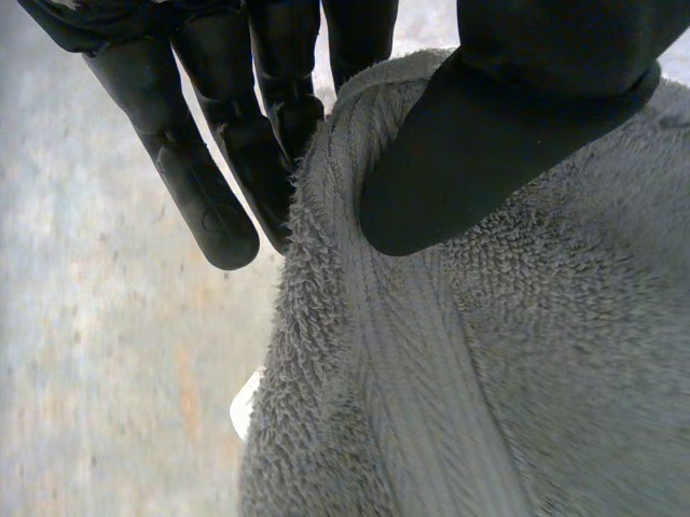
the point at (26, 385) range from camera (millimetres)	496
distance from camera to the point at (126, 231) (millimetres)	549
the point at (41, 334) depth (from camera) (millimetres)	512
